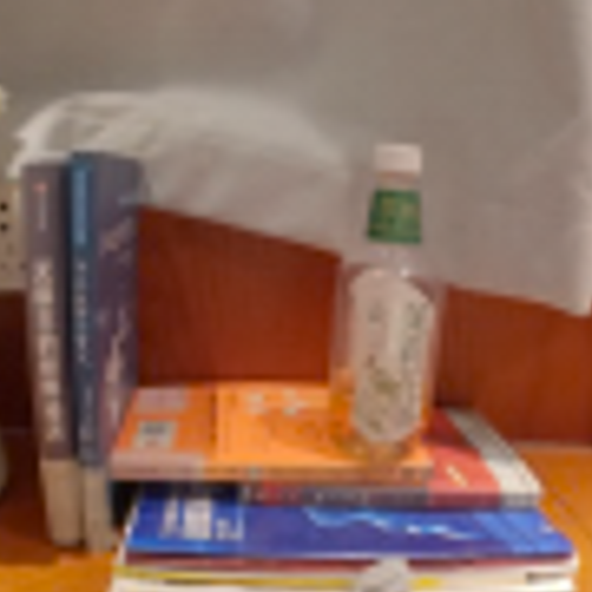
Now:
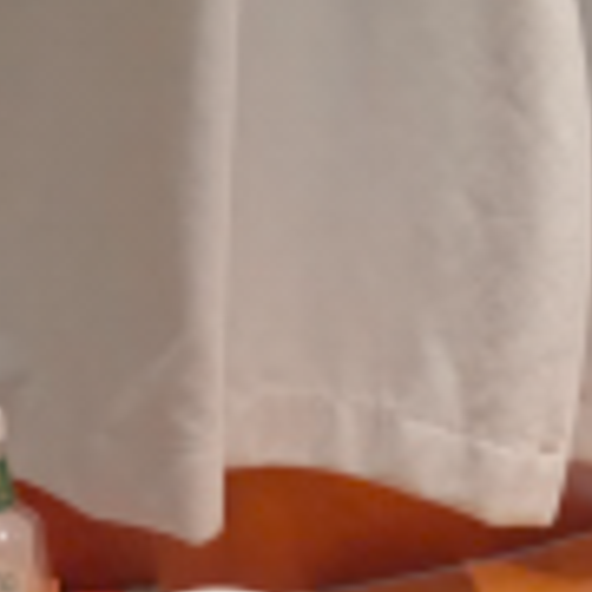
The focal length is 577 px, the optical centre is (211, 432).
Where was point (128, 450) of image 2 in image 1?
[521, 216]
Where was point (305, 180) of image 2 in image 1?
out of view
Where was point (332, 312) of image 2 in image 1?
out of view
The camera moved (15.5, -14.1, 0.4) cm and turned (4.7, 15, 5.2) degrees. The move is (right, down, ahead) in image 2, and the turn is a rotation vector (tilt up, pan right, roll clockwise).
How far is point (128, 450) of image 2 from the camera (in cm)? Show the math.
In image 1: (521, 216)
Lens distortion: too large to triangulate
Estimated depth ≈ 37.0 cm
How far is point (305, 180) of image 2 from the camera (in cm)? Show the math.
In image 1: out of view, so can't triangulate
Estimated depth ≈ 44.2 cm
